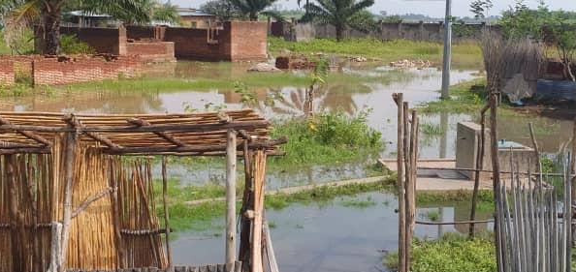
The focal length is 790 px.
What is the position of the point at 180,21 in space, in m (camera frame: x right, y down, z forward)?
(-5.83, -6.27, 43.47)

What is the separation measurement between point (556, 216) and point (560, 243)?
222mm

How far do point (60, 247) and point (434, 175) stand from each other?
24.2 ft

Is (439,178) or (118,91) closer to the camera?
(439,178)

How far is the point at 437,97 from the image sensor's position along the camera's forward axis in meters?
25.0

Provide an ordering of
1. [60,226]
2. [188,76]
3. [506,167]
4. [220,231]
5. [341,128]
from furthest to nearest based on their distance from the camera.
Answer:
[188,76]
[341,128]
[506,167]
[220,231]
[60,226]

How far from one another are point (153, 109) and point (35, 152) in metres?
14.0

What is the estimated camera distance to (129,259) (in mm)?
6603

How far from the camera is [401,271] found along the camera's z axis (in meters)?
6.76

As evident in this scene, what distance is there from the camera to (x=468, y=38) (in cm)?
4973

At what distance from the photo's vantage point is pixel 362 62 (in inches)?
1540

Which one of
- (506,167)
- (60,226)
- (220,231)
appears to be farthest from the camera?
(506,167)

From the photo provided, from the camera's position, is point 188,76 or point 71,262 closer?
point 71,262

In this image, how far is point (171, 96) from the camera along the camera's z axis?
23.1 meters

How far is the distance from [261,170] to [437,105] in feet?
55.4

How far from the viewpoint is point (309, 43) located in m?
47.6

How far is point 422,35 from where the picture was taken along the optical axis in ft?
176

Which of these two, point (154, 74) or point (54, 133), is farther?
point (154, 74)

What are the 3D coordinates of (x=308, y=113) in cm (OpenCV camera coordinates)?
(48, -51, 1785)

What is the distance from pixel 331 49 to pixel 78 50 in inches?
742

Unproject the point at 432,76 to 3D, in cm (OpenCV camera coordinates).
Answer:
(611, -251, 3295)

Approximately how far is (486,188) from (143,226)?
631cm

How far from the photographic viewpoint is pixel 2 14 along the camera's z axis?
23359mm
